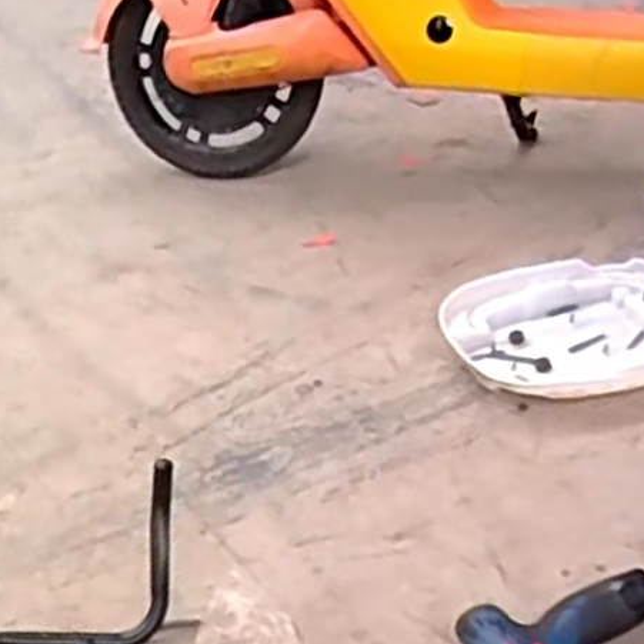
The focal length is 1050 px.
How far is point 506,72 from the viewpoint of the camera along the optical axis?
1.538 m

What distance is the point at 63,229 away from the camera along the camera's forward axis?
162.7 centimetres

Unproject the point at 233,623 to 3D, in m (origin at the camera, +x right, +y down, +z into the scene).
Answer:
(-0.082, 0.279, 0.957)

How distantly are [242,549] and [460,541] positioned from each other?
218 mm

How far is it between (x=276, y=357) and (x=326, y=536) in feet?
1.081

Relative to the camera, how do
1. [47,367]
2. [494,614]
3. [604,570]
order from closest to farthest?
[494,614], [604,570], [47,367]

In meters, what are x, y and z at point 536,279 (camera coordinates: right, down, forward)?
(0.277, -0.055, 1.374)

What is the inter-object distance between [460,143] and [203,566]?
1.044 m

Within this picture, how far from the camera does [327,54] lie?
1574 millimetres

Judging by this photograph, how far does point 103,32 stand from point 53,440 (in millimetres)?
769

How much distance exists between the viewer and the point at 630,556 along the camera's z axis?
3.345 ft

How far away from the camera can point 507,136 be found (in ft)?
6.011

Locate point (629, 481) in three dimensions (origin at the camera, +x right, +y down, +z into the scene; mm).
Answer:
(322, 168, 1108)

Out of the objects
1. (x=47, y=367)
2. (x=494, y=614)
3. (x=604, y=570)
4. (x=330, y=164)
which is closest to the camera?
(x=494, y=614)

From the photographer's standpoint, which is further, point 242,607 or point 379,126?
point 379,126

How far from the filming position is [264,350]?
52.70 inches

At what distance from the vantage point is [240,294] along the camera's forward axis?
1.451m

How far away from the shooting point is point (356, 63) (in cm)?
159.1

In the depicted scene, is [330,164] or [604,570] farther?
[330,164]

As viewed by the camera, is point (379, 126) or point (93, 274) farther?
point (379, 126)

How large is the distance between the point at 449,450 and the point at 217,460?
25.8cm

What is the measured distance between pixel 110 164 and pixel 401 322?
2.282 feet

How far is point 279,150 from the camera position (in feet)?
5.830
